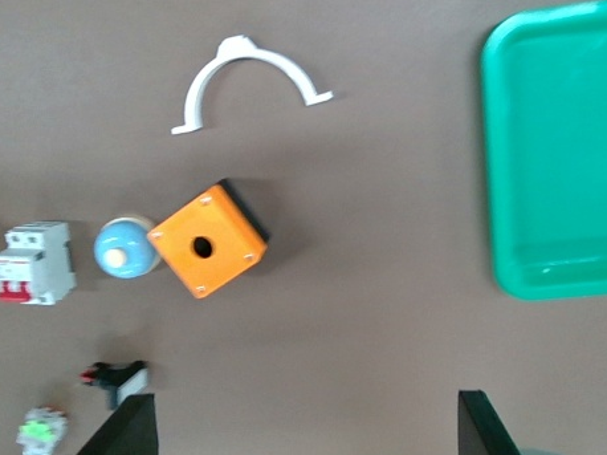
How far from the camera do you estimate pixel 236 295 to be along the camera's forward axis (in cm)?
55.5

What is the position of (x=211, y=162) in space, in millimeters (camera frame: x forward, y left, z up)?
(512, 90, 64)

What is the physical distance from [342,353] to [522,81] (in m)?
0.331

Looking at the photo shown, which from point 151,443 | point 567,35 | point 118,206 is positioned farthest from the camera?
point 118,206

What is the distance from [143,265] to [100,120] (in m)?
0.150

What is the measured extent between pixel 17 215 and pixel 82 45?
195mm

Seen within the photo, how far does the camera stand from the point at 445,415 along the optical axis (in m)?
0.568

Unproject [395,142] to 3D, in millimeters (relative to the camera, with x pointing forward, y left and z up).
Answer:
(481, -88, 81)

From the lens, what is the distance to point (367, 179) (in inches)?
19.54

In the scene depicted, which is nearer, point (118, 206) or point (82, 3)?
point (82, 3)

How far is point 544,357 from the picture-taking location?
20.82 inches

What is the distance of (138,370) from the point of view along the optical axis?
58.4 centimetres

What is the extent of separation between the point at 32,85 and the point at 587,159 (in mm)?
538

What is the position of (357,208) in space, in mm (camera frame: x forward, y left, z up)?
(507, -54, 19)

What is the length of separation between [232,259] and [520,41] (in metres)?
0.321

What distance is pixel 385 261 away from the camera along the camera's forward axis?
520 mm

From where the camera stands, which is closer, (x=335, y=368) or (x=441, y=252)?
(x=441, y=252)

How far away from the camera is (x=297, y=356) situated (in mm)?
569

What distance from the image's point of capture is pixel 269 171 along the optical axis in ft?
1.664

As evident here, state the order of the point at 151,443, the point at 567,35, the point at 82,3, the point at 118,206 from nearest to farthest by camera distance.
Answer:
the point at 151,443 < the point at 567,35 < the point at 82,3 < the point at 118,206

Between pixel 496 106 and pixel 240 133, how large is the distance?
0.238 meters

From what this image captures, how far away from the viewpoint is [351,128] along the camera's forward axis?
0.483 meters
